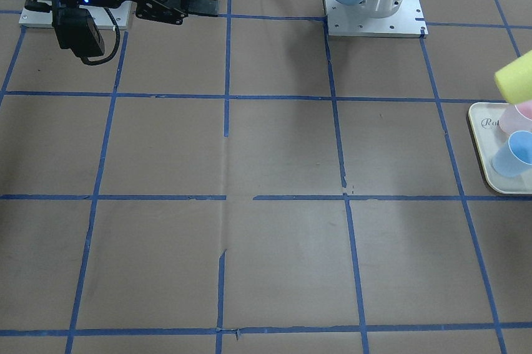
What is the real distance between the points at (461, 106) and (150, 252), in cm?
73.9
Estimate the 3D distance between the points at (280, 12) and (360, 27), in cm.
20.5
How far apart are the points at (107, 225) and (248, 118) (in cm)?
35.8
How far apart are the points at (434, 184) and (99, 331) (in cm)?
68.0
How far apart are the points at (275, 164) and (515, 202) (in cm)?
48.7
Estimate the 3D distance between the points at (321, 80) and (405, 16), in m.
0.300
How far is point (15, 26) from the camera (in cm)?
104.1
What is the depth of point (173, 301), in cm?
74.8
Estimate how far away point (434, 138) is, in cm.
94.2
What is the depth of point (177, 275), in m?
0.774
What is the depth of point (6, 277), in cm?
76.1
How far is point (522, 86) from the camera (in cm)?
63.7
